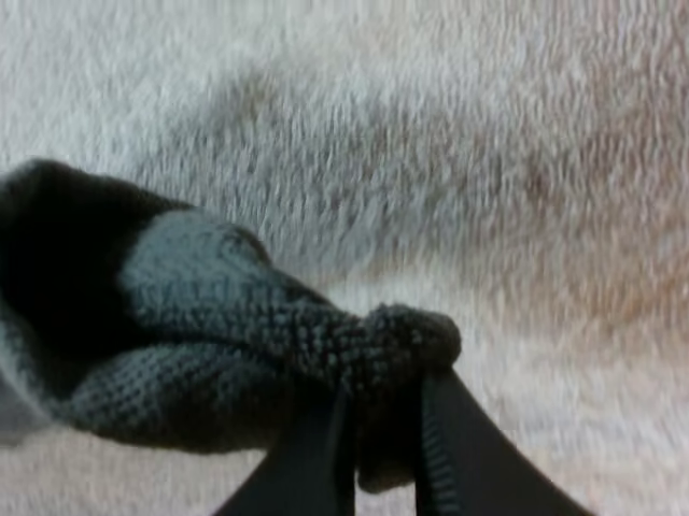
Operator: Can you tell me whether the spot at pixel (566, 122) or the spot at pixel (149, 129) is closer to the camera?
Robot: spot at pixel (566, 122)
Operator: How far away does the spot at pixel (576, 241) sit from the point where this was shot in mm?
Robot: 175
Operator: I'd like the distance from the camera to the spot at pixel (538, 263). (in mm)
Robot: 180
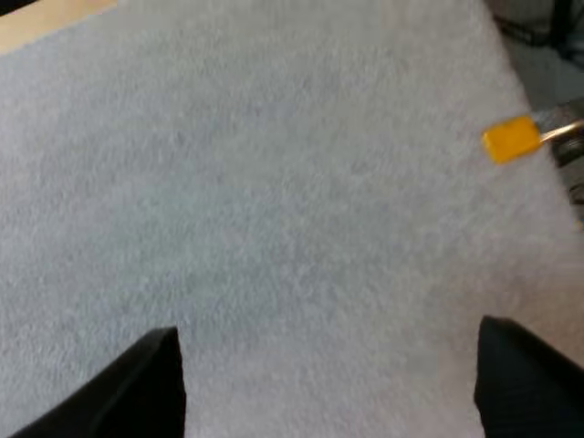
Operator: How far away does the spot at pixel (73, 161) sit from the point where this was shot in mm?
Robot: 483
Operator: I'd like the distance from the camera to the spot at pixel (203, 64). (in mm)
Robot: 474
